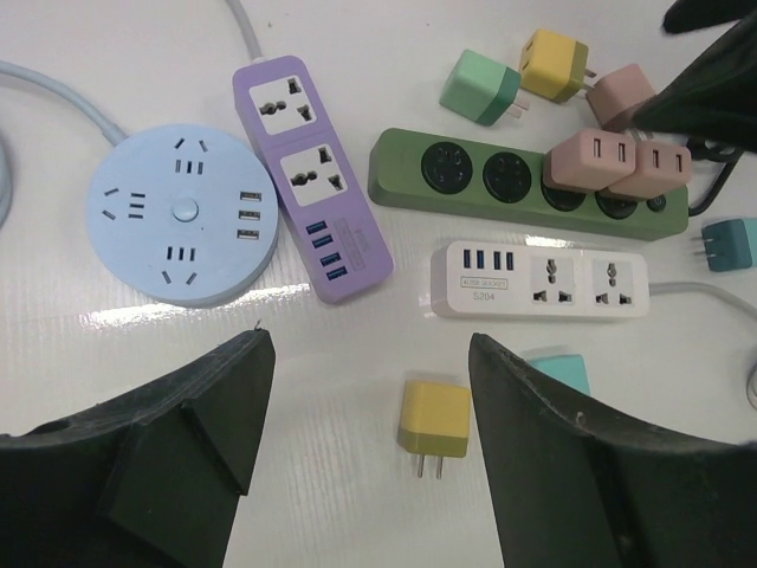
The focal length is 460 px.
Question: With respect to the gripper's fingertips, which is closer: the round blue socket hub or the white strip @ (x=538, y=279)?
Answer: the round blue socket hub

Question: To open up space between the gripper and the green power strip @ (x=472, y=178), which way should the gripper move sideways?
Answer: left

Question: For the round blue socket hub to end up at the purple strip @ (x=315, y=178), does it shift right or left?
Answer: right

